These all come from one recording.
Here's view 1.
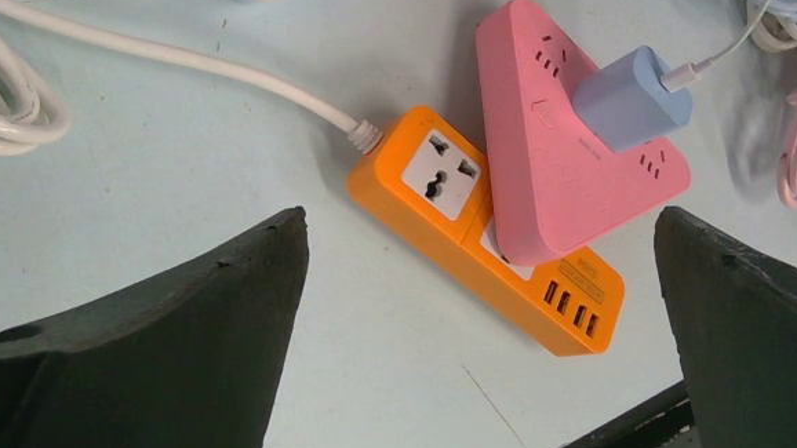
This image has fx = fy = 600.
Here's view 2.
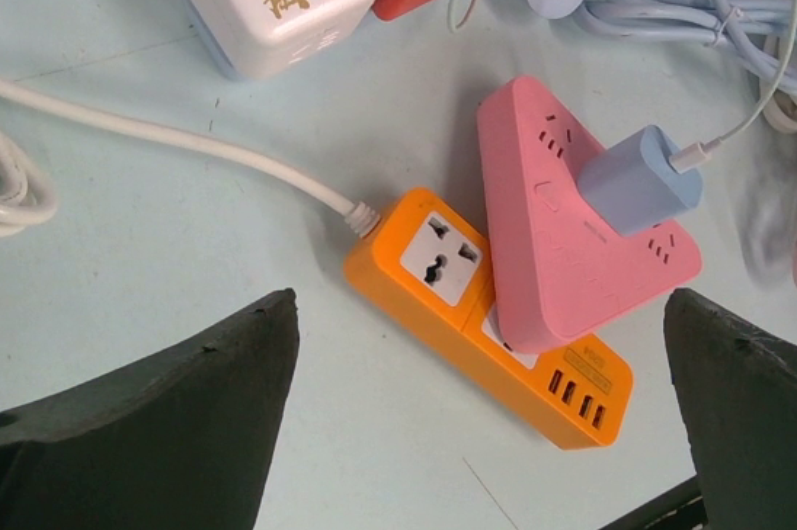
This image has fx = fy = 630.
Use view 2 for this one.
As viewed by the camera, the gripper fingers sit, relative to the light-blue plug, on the left.
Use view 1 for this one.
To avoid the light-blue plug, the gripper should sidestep left.
